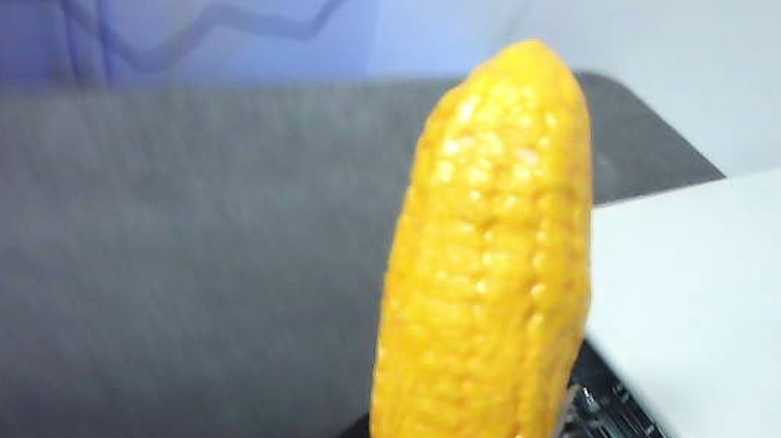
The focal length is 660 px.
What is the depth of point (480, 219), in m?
0.098
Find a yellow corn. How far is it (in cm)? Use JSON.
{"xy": [484, 335], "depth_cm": 9.8}
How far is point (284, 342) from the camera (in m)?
0.456
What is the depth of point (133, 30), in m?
0.900
